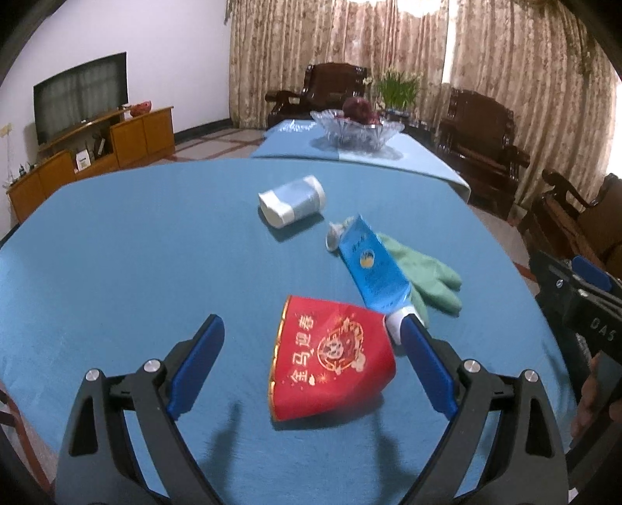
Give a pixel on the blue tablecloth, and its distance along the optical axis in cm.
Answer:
(117,253), 24.4 cm

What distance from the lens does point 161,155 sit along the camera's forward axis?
7.128 ft

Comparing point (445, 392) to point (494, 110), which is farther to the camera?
point (494, 110)

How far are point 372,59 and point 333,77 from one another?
501 mm

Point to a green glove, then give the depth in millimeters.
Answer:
(424,272), 230 millimeters

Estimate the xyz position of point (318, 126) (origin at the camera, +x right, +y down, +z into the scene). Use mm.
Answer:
(24, -512, 861)

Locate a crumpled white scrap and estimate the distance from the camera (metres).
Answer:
[335,236], 0.262 metres

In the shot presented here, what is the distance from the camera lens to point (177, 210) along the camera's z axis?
327 mm

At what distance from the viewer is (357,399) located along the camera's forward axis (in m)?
0.119

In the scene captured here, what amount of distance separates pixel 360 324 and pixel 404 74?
7.427 ft

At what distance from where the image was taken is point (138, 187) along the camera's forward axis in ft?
1.307

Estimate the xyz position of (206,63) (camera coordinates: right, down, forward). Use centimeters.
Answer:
(-153.1, -274.8, 233.0)

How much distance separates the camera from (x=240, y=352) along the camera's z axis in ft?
0.560

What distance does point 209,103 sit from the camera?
279.1 cm

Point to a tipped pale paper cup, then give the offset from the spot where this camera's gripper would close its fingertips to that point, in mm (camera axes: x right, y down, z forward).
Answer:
(292, 200), offset (-26, -102, 161)

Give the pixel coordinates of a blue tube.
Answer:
(373, 268)

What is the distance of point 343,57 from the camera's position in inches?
79.88

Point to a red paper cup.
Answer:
(332, 357)

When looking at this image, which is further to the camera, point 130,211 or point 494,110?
point 494,110

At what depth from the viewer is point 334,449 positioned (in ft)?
0.382

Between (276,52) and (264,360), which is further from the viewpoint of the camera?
(276,52)

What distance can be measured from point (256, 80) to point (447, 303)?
12.148 feet

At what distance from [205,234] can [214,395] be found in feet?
0.663
